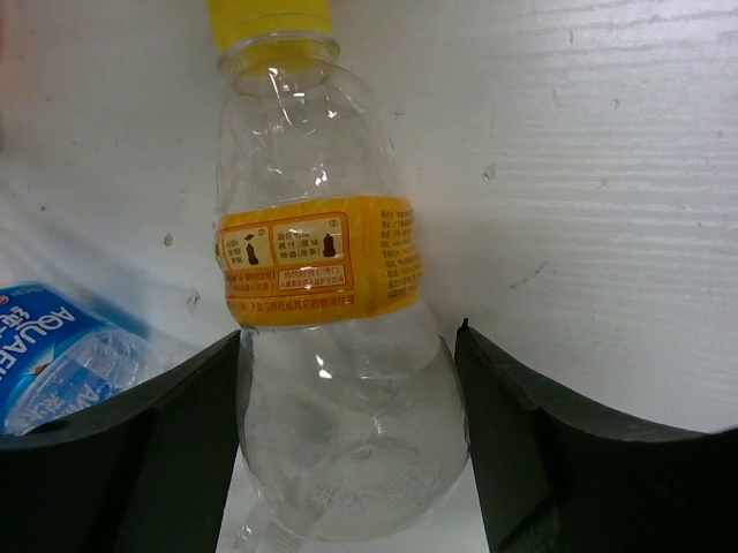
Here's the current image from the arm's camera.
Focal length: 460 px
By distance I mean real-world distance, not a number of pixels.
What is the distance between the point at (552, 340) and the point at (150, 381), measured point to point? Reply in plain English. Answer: Estimated: 117 mm.
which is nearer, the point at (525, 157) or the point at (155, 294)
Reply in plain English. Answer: the point at (525, 157)
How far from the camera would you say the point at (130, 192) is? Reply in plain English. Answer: 186 mm, roughly.
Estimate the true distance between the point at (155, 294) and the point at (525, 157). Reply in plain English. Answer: roughly 157 mm
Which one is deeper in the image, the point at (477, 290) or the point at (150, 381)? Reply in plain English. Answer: The point at (477, 290) is further.
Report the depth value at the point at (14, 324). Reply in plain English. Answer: The point at (14, 324) sits about 162 mm away.
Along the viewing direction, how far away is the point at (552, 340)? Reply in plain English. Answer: 146 mm from the camera.
